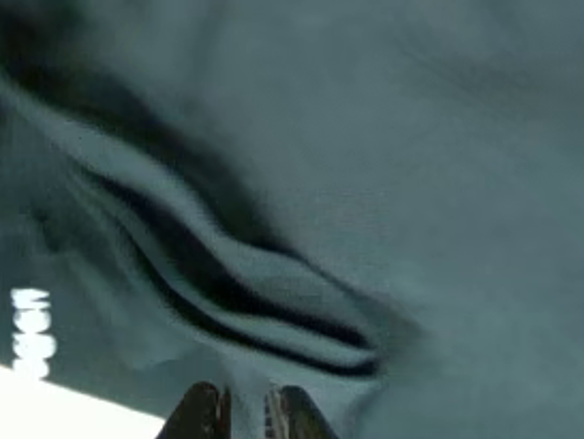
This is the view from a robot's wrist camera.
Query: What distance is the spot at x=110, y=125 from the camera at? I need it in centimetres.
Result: 19.9cm
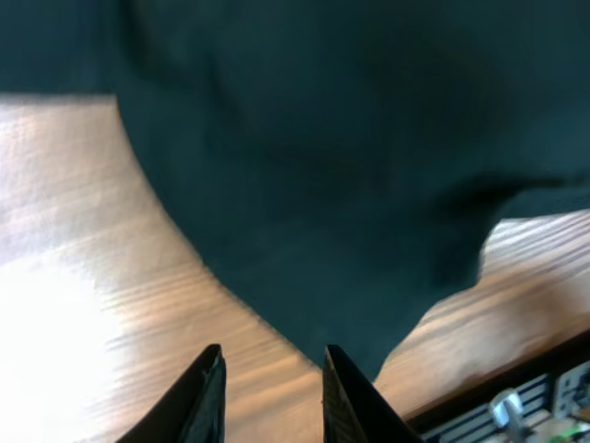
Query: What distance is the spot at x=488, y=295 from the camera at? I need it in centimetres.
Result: 34.5cm
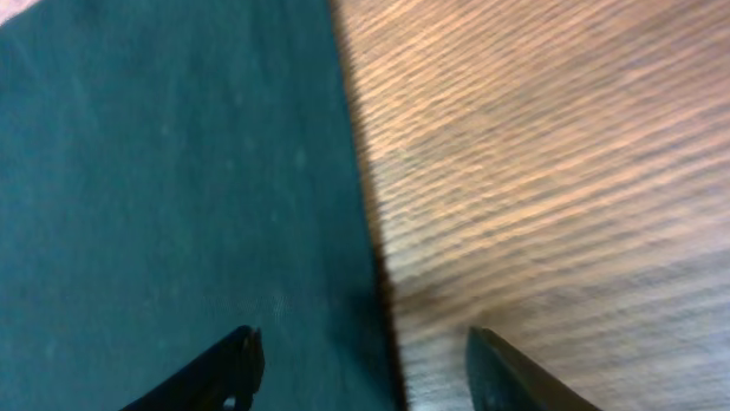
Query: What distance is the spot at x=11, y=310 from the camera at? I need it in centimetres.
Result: 19.2cm
